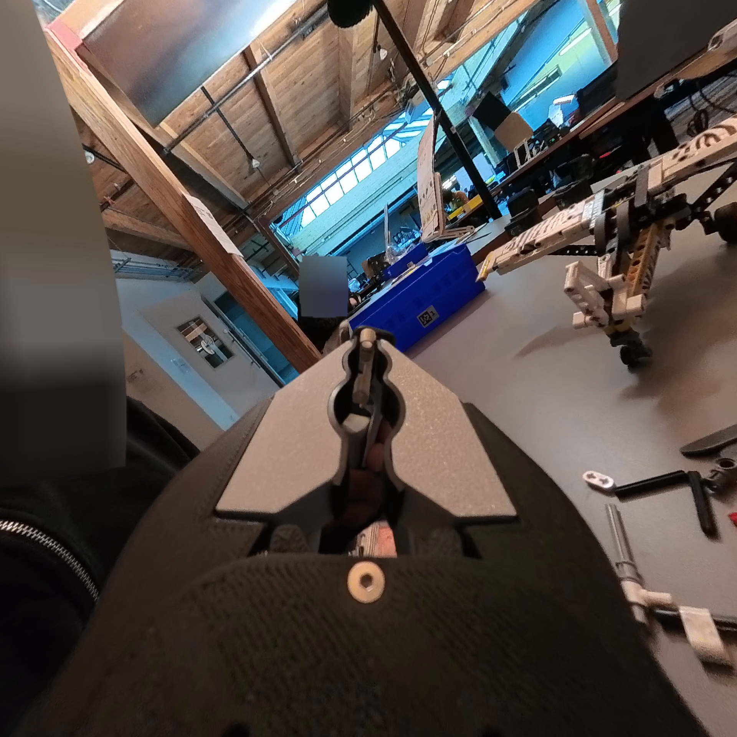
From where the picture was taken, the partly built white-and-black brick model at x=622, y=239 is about 24 cm away.
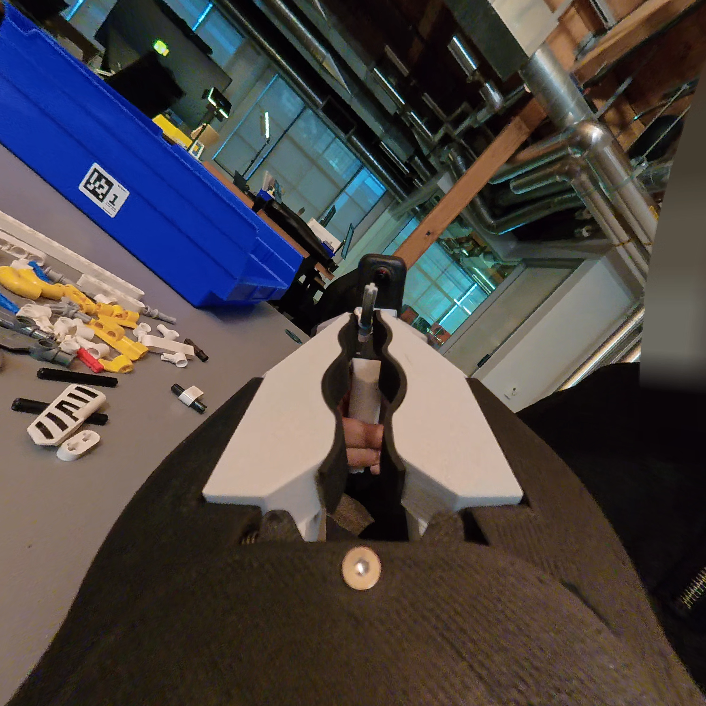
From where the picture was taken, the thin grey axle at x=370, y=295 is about 13 cm away.
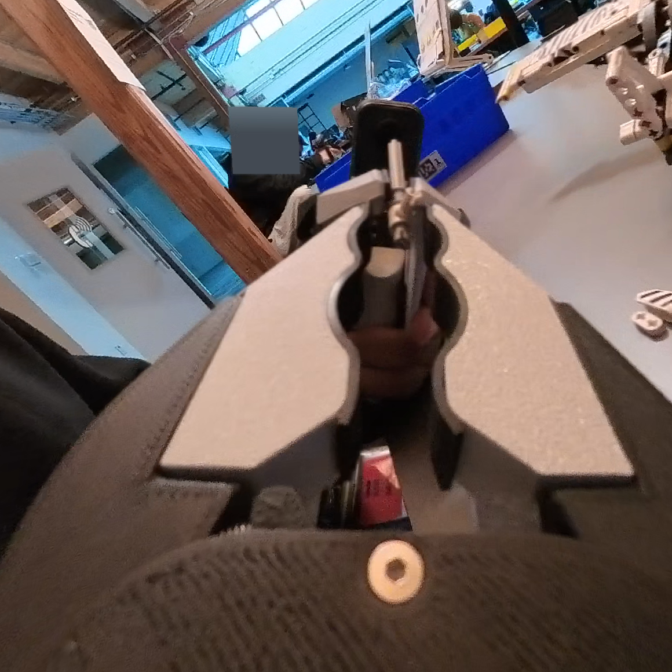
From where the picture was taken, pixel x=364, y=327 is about 24 cm away.
